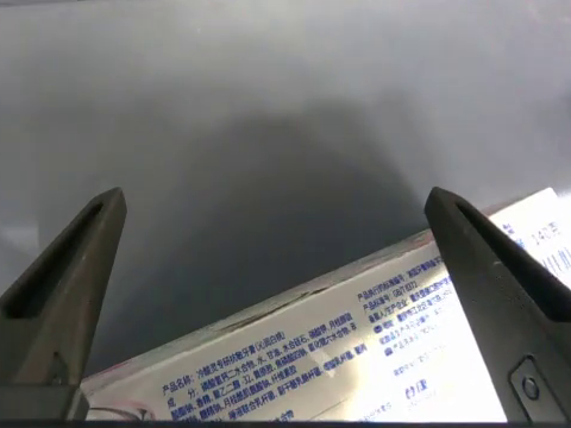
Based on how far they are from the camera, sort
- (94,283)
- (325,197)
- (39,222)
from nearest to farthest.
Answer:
(94,283) < (39,222) < (325,197)

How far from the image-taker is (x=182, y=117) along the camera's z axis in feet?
0.523

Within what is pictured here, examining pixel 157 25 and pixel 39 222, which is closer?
pixel 39 222

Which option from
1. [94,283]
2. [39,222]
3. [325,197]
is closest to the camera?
[94,283]

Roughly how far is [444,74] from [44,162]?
18.9cm

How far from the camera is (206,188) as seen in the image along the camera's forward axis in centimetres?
15.3

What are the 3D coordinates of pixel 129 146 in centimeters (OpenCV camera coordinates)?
(-6.1, -2.6, 14.9)

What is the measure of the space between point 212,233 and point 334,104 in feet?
0.273

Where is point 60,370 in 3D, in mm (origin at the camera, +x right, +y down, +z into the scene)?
(-48, 33, 79)

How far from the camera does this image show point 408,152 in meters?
0.186

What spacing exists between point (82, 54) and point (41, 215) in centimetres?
7.0

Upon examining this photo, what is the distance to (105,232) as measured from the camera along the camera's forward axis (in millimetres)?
104

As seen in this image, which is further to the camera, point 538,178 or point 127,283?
point 538,178

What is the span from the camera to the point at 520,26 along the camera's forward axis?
9.17 inches

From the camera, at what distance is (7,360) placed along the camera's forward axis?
0.215ft

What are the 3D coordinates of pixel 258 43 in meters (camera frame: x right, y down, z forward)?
(-0.013, -0.078, 0.181)

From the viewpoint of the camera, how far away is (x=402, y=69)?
20.0 cm

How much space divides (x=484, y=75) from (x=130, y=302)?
204mm

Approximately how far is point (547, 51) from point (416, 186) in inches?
4.96

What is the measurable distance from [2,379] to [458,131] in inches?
7.88

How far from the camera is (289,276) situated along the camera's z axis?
0.155 meters

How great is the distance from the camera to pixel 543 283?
3.77 inches

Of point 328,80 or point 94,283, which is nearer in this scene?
point 94,283
